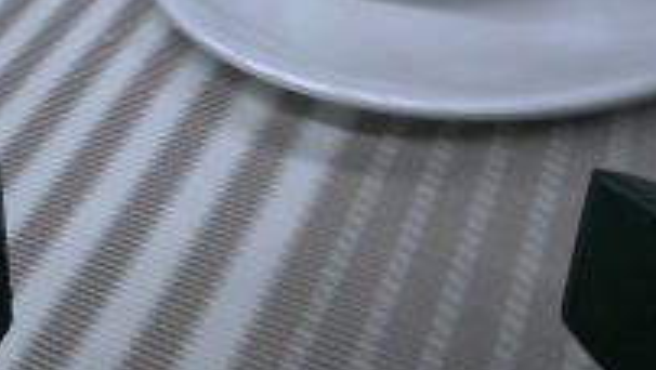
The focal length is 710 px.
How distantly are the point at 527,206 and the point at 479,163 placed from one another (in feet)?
0.052

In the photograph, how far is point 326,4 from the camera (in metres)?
0.218

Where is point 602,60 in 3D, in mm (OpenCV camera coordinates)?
(69, -32, 192)

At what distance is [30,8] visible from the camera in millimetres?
234

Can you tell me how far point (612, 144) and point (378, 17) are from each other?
0.073 m

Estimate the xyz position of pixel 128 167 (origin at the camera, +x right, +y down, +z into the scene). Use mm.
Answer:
(-54, -5, 185)

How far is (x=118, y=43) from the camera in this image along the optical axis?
0.218 meters

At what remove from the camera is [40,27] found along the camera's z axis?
22.6 centimetres

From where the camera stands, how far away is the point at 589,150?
0.595 ft

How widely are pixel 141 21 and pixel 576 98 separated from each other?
134 mm

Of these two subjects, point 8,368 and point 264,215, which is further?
point 264,215

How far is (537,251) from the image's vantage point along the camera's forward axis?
16.4 centimetres

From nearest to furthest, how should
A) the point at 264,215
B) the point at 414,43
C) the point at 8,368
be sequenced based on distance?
1. the point at 8,368
2. the point at 264,215
3. the point at 414,43

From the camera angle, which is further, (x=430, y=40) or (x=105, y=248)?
(x=430, y=40)

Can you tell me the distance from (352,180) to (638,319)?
0.094 metres

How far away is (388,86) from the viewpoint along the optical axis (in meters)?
0.177

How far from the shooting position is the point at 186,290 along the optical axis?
0.526ft

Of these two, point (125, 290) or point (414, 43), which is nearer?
point (125, 290)

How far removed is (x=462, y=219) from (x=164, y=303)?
71 mm

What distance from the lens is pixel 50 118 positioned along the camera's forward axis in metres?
0.198

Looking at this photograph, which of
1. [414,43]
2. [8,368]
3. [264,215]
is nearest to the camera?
[8,368]

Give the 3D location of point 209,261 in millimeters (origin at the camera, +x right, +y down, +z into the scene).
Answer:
(-28, 18, 165)
